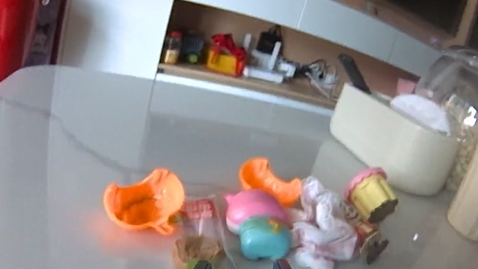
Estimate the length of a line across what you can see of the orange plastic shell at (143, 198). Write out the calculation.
Physical size ≈ 5.6 cm
Opposite edges: (104, 193), (183, 204)
Size in pixels = √((183 - 104)² + (204 - 193)²) = 80 px
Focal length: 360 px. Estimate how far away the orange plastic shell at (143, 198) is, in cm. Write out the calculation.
Distance from the camera = focal length × physical size / size in pixels = 360 × 5.6 / 80 = 25.2 cm
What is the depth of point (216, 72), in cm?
158.0
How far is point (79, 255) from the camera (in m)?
0.212
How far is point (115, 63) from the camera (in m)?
1.400
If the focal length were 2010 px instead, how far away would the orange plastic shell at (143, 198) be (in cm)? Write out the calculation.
Distance from the camera = focal length × physical size / size in pixels = 2010 × 5.6 / 80 = 140.7 cm
